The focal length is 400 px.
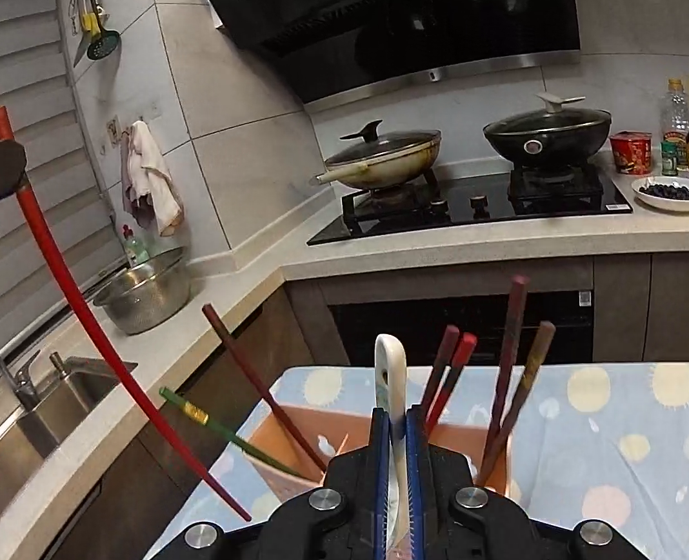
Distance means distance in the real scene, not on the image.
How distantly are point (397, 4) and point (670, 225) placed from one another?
2.789 ft

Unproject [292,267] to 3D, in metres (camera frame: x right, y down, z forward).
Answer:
(-0.121, -0.030, 0.925)

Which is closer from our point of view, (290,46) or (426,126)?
(290,46)

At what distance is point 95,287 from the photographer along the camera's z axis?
1091 mm

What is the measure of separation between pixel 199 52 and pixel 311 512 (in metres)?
1.126

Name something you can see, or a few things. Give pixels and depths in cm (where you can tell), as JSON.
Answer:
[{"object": "white ceramic spoon", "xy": [388, 366]}, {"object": "caddy", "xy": [331, 423], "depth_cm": 29.4}]

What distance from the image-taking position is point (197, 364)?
698mm

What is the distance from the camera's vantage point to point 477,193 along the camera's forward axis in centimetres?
99.3

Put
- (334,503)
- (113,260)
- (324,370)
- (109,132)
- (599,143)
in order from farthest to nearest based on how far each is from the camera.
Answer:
(113,260) → (109,132) → (599,143) → (324,370) → (334,503)

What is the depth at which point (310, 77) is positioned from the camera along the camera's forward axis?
1.177 meters

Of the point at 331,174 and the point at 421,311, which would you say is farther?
the point at 331,174

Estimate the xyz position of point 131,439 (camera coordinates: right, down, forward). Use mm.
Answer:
(-354, 243, 545)

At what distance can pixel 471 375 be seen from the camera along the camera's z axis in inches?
17.59

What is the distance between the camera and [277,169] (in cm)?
118.9

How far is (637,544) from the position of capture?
0.683 feet

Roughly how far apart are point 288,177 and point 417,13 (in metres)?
0.635

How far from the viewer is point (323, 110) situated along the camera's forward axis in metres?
1.296

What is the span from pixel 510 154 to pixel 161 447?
3.092 feet
